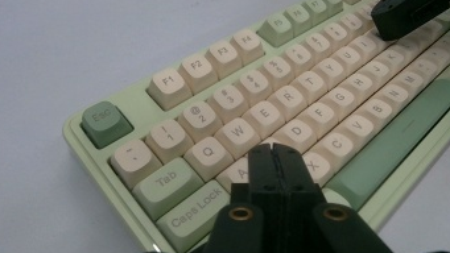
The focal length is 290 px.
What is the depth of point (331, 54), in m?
0.189
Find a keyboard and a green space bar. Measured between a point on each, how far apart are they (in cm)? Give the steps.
Keyboard: at (300, 83), depth ≈ 16.6 cm
Green space bar: at (356, 181), depth ≈ 13.6 cm
Offset across the image ≈ 5.7 cm
Depth offset = 16.6 - 13.6 = 3.0 cm
Total distance = √(offset across the image² + depth offset²) = √(5.7² + 3.0²) = 6.4 cm
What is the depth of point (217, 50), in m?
0.167
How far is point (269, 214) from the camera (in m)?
0.076
